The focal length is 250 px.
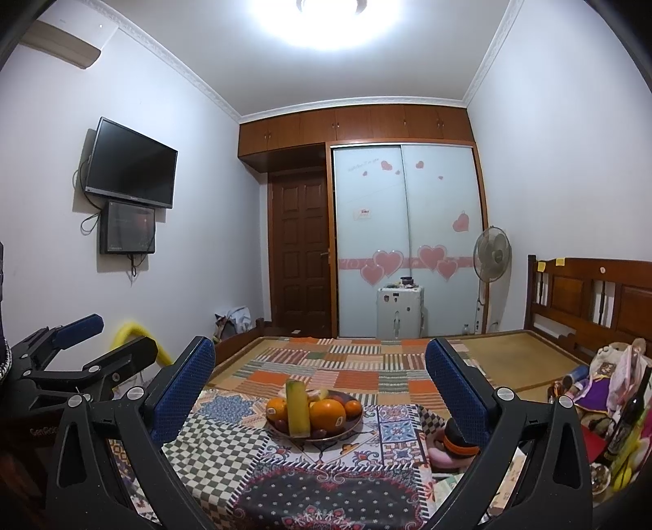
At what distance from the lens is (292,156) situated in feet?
8.63

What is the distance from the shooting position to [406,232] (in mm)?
2215

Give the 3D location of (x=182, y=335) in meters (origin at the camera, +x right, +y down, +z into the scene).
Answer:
(-1.021, 0.485, 1.657)

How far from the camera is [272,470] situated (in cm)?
29.9

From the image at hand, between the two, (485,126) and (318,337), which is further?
(318,337)

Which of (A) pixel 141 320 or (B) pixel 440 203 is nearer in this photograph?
(A) pixel 141 320

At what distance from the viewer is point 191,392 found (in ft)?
0.28

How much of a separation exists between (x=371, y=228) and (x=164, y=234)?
1756 millimetres

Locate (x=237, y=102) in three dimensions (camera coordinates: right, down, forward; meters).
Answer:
(-0.854, -1.762, 2.126)

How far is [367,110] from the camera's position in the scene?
219.3 centimetres

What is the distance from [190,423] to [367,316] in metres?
2.06

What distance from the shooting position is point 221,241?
2271mm

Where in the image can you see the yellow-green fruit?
(298, 410)

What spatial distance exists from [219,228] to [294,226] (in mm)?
1064

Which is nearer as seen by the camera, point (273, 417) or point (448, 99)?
point (273, 417)

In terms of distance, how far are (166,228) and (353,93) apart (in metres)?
2.14

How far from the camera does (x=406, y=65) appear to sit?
153.6 cm

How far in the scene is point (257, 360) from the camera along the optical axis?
4.092 ft
